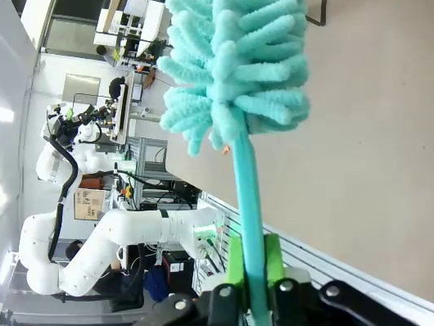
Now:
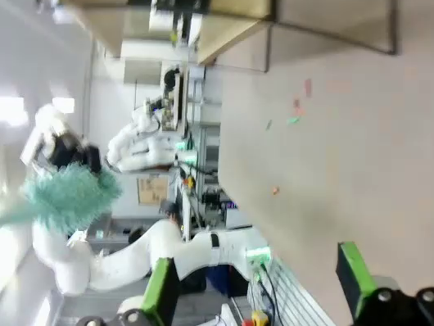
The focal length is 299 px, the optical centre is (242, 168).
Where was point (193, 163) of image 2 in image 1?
[132, 172]
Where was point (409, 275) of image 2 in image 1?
[347, 165]
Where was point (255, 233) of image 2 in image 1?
[201, 212]
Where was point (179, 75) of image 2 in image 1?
[124, 84]
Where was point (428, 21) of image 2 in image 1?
[348, 1]
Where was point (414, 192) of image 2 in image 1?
[343, 106]
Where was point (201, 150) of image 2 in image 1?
[140, 161]
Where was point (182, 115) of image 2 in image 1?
[124, 123]
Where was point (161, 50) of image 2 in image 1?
[100, 69]
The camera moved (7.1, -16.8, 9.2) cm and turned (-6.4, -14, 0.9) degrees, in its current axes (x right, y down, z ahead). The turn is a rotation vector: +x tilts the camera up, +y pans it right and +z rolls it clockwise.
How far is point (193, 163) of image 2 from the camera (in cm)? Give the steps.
In image 1: (132, 172)
Lens distortion: too large to triangulate
Depth by eye ≈ 208.6 cm
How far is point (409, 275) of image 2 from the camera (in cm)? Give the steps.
In image 1: (347, 165)
Lens distortion: too large to triangulate
Depth by eye ≈ 27.8 cm
